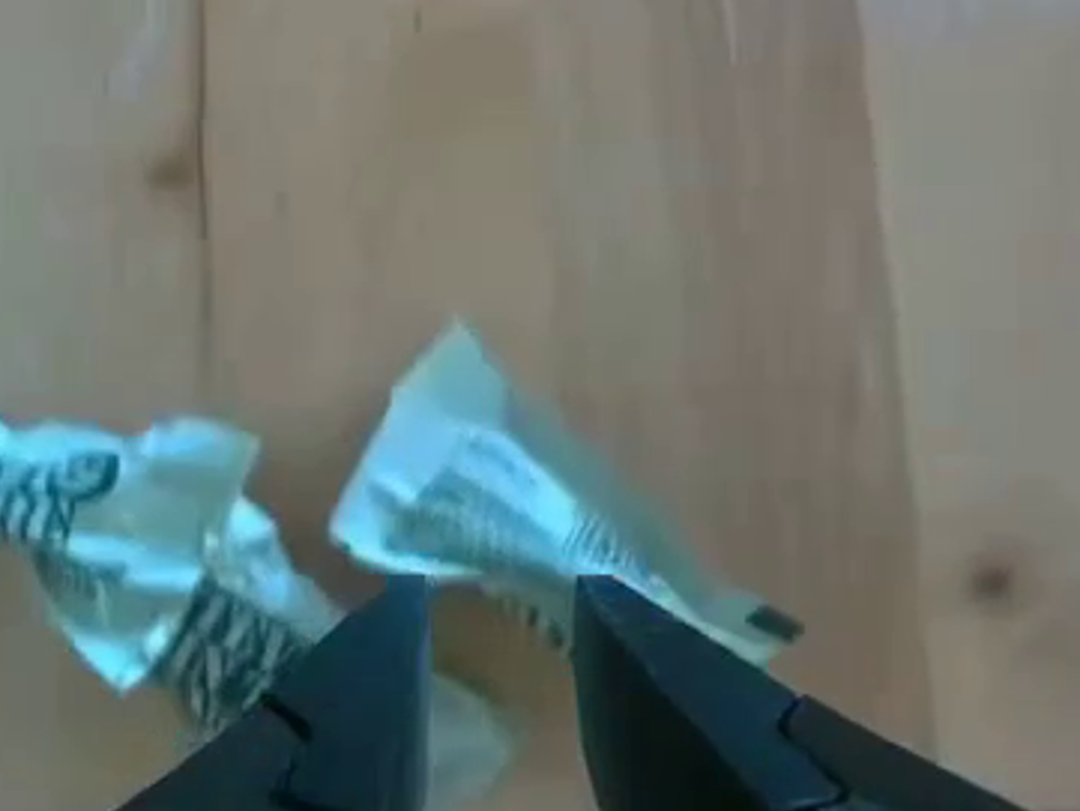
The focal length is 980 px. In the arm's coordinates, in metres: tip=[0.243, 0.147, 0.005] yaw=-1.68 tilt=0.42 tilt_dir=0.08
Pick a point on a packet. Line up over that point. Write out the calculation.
Packet: at (489, 507)
Spot straight below the gripper: (525, 617)
Gap right in the image ≈ -0.005 m
Gap up in the image ≈ 0.014 m
Image right, in the arm's axes = (cos(yaw), sin(yaw)) = (cos(-1.68), sin(-1.68)) = (-0.109, -0.994)
Image up, in the arm's axes = (-sin(yaw), cos(yaw)) = (0.994, -0.109)
Move = gap right * image right + gap up * image up = -0.005 * (-0.109, -0.994) + 0.014 * (0.994, -0.109) = (0.014, 0.003) m
Goal = tip + move = (0.243, 0.147) + (0.014, 0.003) = (0.257, 0.150) m
Distance to move = sqrt(0.014^2 + 0.003^2) = 0.014 m
Lined up before the move (within 0.02 m)? 0.014 < 0.02, so yes
